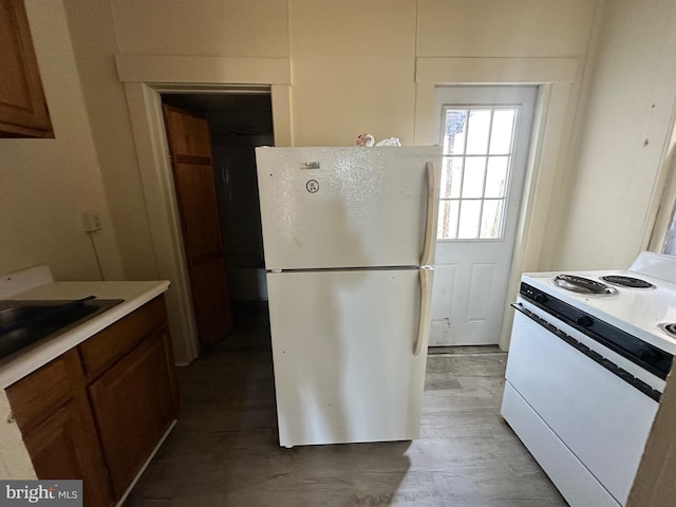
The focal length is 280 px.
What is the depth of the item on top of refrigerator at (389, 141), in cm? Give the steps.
Opposite edges: (375, 144), (401, 143)
Real span: about 13.8 cm
Span in the image = sqrt((401 - 375)^2 + (144 - 143)^2) = 26 px
Distance = focal length * real span / span in the image = 280 * 13.8 / 26 = 148.6 cm
